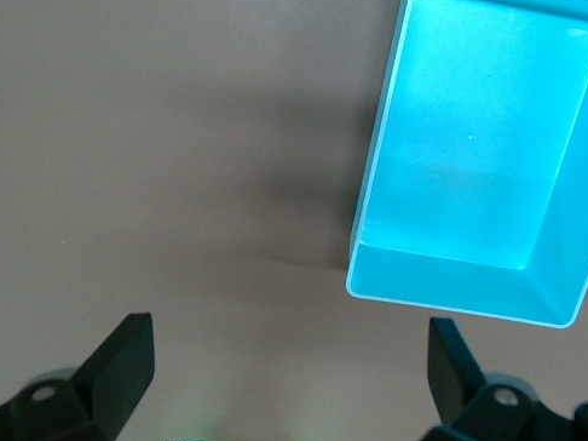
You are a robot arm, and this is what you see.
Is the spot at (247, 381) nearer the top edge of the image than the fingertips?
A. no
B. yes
A
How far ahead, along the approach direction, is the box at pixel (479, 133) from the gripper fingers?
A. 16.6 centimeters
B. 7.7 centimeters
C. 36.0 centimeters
C
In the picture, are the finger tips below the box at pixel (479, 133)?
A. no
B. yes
B
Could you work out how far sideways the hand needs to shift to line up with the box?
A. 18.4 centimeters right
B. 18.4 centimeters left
A
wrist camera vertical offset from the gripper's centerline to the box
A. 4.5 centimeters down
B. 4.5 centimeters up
B
